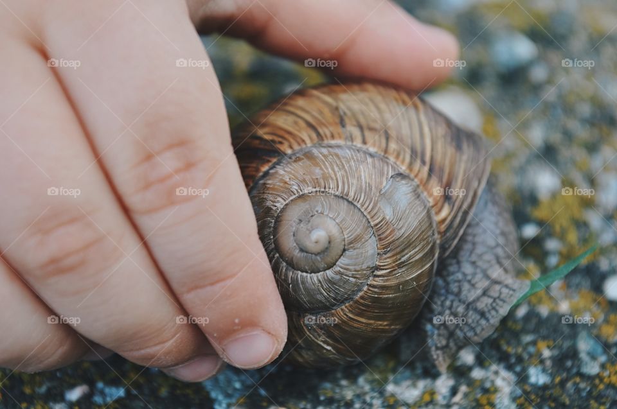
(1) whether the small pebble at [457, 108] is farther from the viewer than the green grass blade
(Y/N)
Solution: Y
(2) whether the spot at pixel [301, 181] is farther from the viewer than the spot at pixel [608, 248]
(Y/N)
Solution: N
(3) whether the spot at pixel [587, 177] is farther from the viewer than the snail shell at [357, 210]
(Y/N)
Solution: Y
